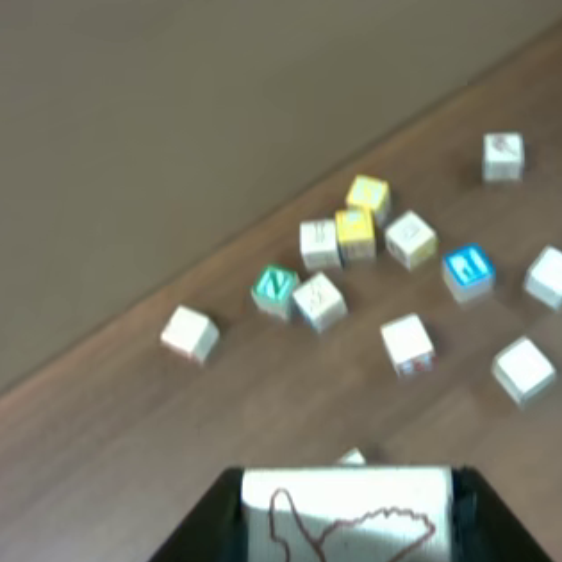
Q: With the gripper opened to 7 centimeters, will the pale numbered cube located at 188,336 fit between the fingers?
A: yep
